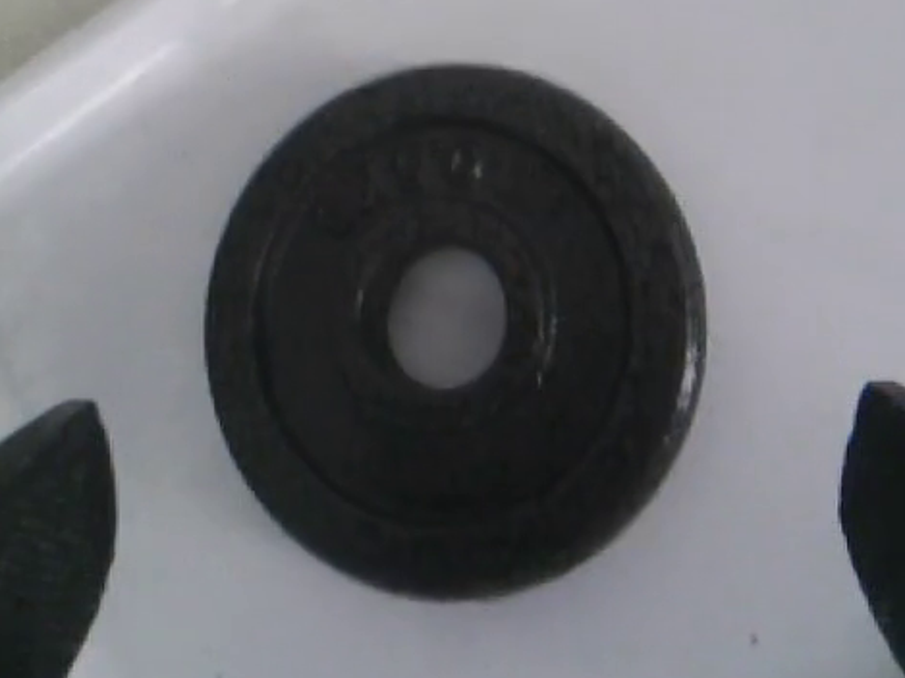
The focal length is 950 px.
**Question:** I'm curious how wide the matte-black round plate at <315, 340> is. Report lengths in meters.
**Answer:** 0.090 m

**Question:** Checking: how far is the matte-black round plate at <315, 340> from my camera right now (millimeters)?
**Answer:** 172 mm

